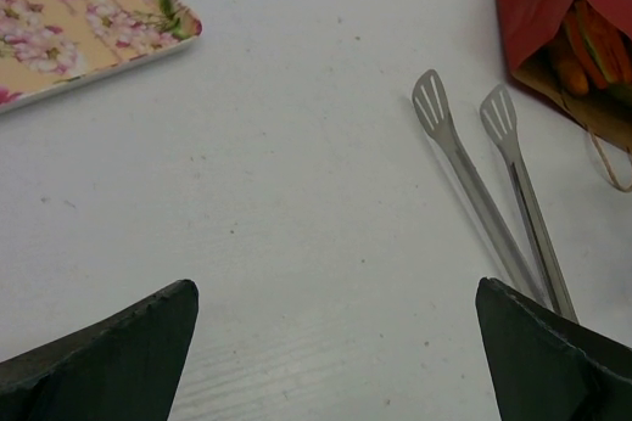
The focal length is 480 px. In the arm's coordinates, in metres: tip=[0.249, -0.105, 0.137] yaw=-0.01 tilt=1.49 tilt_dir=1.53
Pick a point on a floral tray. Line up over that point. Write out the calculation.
Floral tray: at (66, 11)
Spot straight below the gripper: (244, 392)
Error right in the picture ≈ -0.163 m
Error up in the picture ≈ 0.236 m
Picture right, in the arm's axes = (cos(yaw), sin(yaw)) = (cos(-0.01), sin(-0.01)) = (1.000, -0.010)
Picture up, in the arm's axes = (-sin(yaw), cos(yaw)) = (0.010, 1.000)
Move = error right × picture right + error up × picture up = -0.163 × (1.000, -0.010) + 0.236 × (0.010, 1.000) = (-0.161, 0.238) m
Target = tip + move = (0.249, -0.105) + (-0.161, 0.238) = (0.088, 0.133) m
Distance to move = √((-0.161)² + 0.238²) = 0.287 m
Lined up before the move (within 0.02 m)? 0.287 ≥ 0.02, so no
